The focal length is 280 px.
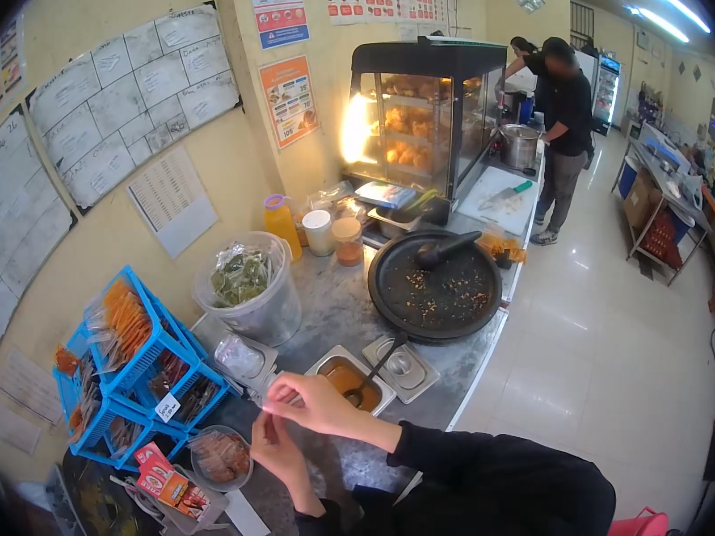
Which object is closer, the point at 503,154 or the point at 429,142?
the point at 429,142

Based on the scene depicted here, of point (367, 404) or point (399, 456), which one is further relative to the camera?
point (367, 404)

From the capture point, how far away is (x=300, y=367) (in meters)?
0.676

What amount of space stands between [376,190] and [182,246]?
2.251ft

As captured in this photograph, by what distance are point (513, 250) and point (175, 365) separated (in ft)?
3.340

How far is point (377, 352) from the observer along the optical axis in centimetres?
66.5

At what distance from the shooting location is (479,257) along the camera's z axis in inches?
30.43

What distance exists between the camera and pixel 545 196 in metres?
1.792

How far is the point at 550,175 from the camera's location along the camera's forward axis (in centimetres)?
157.2

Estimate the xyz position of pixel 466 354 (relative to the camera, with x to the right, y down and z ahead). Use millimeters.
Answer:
(278, 223, 645)

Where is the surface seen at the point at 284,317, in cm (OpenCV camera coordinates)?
(-18.2, 12.4, 67.1)

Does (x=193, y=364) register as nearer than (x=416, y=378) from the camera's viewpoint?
Yes

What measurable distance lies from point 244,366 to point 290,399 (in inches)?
10.67

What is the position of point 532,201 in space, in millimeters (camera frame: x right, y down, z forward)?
(752, -285, 992)

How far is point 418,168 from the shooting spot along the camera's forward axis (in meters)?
0.898

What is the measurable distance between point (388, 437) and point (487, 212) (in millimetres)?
929

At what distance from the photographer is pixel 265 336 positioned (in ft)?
2.241

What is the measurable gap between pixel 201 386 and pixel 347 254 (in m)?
0.572

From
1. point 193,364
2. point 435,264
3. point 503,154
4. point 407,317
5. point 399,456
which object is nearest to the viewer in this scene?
point 399,456

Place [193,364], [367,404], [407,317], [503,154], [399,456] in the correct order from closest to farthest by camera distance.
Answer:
[399,456] → [193,364] → [367,404] → [407,317] → [503,154]

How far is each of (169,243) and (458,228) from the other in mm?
984

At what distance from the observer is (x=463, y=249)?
2.648 ft

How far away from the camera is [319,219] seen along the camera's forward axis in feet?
2.791
